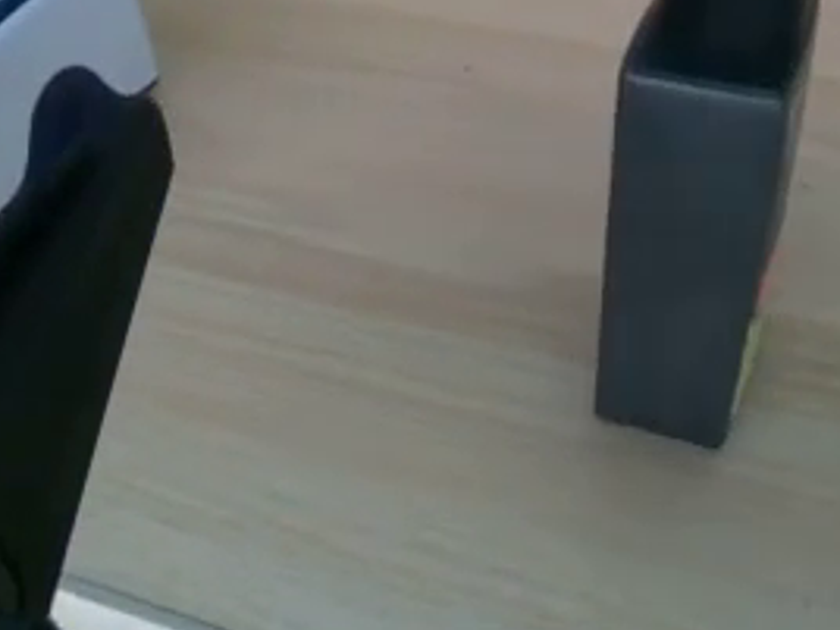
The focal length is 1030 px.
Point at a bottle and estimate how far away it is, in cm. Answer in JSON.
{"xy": [722, 51], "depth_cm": 20.4}
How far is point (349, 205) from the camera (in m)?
0.343
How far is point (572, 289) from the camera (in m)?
0.309
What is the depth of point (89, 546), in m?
0.239
